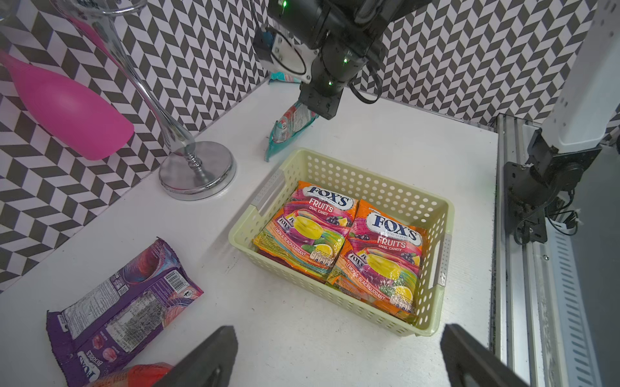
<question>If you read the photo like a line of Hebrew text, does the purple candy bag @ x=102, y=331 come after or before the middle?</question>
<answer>after</answer>
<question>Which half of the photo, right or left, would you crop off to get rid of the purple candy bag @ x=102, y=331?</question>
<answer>left</answer>
